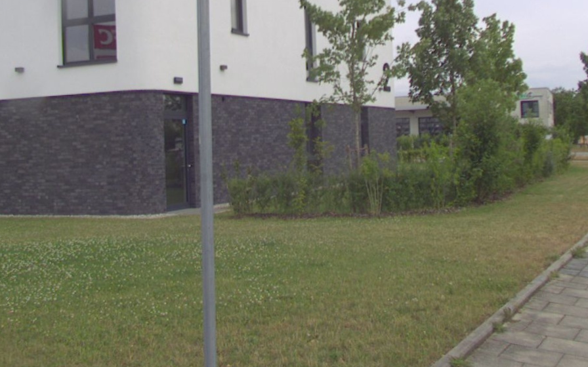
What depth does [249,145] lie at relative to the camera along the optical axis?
18783 mm

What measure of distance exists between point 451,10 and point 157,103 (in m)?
9.55

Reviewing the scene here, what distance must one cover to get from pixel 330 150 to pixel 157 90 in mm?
9275

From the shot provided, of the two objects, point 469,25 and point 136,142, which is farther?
point 469,25

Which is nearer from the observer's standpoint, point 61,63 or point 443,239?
point 443,239

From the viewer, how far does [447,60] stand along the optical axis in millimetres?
19425

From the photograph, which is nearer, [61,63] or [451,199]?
[451,199]

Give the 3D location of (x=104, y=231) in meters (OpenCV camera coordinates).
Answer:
(-3.69, 0.89, 12.56)

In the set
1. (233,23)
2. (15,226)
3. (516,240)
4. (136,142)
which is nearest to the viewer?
(516,240)

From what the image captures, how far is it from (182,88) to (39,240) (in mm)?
5999

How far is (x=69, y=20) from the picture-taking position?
52.0ft

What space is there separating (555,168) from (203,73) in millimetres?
13646

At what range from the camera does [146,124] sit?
15.1 meters

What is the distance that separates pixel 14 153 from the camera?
16204 mm

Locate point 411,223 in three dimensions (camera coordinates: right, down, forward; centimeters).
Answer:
(198, 64, 1140)

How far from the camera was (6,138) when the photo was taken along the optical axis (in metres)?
16.3

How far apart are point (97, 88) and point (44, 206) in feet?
10.6

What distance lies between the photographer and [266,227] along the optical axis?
11.7 m

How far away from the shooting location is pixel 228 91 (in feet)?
58.7

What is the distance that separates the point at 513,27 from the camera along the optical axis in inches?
1020

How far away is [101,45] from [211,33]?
9.93 feet

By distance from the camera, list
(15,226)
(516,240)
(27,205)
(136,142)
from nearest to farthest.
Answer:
(516,240) < (15,226) < (136,142) < (27,205)

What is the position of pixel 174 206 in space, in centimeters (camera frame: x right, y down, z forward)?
(-333, 62, 1808)
